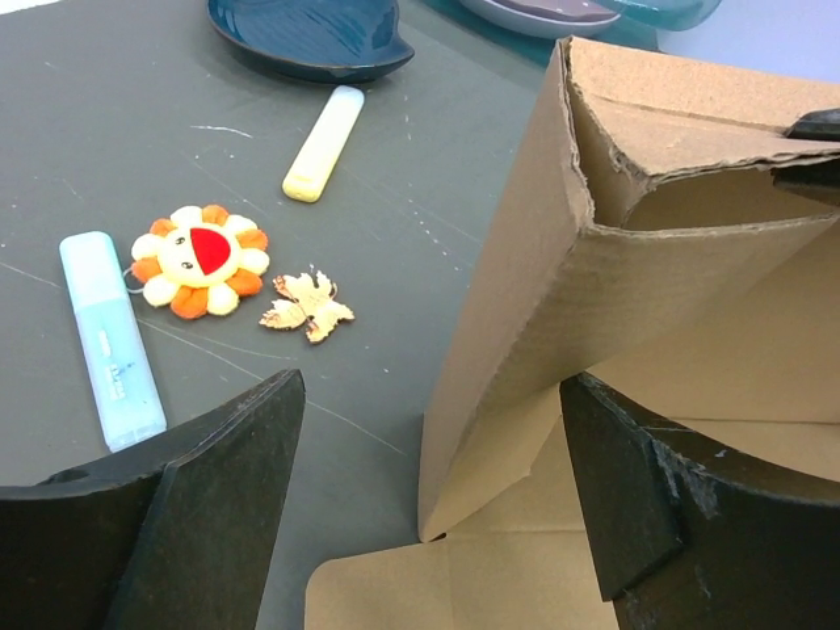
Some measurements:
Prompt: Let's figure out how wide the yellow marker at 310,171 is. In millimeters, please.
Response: roughly 23 mm

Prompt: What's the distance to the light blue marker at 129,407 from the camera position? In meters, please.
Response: roughly 0.216 m

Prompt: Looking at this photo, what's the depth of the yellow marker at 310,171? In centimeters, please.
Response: roughly 31.8 cm

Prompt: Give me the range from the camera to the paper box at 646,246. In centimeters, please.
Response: roughly 8.5 cm

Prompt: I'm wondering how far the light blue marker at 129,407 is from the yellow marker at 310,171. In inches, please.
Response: roughly 6.8 in

